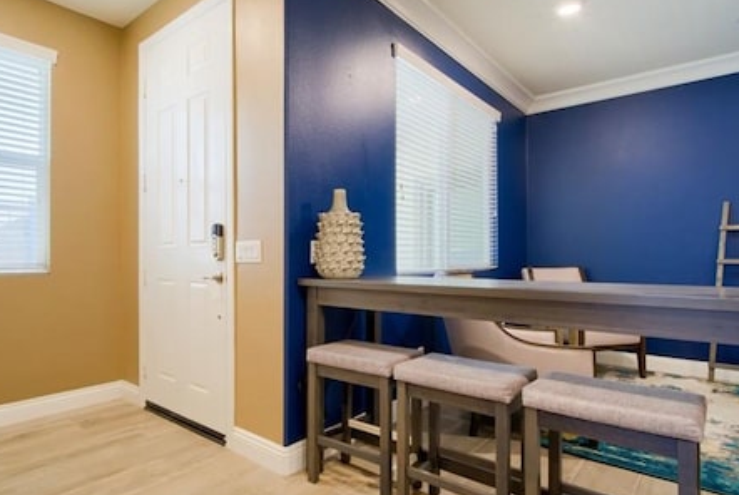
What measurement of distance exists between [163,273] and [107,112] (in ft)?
4.38

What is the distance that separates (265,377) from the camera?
2219mm

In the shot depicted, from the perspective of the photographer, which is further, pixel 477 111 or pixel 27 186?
pixel 477 111

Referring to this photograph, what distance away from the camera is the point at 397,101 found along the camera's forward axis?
3.08m

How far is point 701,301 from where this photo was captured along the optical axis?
1345 millimetres

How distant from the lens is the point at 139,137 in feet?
9.94

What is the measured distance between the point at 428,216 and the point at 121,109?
2480mm

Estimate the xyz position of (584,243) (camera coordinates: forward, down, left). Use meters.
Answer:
(4.93, -0.04, -2.21)

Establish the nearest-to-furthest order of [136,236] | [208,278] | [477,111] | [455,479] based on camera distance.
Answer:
[455,479], [208,278], [136,236], [477,111]

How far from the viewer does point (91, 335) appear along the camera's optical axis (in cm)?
297

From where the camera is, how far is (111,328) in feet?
10.2

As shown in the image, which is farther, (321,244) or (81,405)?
(81,405)

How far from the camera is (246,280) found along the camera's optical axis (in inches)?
91.3

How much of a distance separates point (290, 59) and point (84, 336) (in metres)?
2.36

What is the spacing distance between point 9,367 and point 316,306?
207 centimetres

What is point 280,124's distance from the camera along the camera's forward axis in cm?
218

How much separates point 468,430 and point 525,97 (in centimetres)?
373

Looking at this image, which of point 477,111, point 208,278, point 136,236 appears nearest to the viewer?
point 208,278

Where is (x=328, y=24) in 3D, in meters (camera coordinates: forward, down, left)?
(2.45, -1.22, 0.24)

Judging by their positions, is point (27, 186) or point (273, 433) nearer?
point (273, 433)

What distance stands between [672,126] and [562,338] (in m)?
2.42

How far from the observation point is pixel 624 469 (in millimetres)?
2358

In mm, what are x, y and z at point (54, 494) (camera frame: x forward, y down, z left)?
(1829, 1102, 1412)
